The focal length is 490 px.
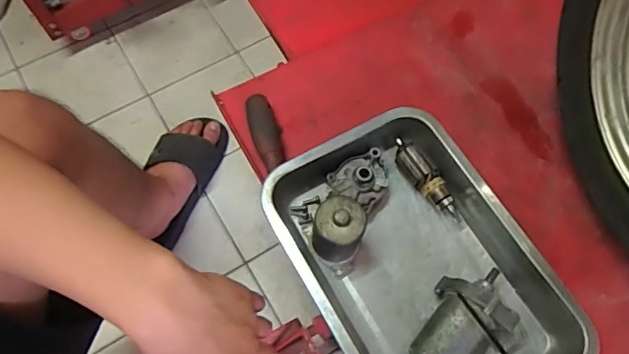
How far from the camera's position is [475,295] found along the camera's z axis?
451mm

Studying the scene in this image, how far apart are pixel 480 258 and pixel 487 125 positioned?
163mm

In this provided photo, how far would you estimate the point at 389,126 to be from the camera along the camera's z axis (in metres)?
0.543

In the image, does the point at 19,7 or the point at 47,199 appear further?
the point at 19,7

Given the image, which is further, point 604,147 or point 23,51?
point 23,51

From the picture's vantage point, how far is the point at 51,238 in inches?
12.68

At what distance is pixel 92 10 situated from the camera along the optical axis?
0.967 metres

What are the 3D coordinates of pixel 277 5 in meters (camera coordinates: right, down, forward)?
(-0.051, -0.233, 0.670)

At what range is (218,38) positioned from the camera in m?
1.064

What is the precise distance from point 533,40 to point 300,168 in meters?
0.358

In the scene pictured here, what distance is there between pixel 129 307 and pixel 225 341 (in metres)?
0.077

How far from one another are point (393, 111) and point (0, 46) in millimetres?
940

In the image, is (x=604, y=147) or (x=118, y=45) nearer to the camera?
(x=604, y=147)

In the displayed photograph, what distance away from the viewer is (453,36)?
63.8 cm

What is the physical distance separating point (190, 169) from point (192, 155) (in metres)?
0.037

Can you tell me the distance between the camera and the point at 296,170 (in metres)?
0.520

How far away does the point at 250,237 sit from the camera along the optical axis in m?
0.876

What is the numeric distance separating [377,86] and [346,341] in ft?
1.013

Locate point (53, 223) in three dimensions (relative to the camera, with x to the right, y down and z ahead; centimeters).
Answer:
(-17.1, 3.0, 32.4)

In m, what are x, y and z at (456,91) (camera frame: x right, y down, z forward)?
(0.174, -0.105, 0.606)

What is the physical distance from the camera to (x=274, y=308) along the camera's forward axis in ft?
2.658

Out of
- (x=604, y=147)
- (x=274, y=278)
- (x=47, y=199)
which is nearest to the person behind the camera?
(x=47, y=199)

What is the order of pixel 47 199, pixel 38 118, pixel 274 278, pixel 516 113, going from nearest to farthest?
pixel 47 199
pixel 38 118
pixel 516 113
pixel 274 278
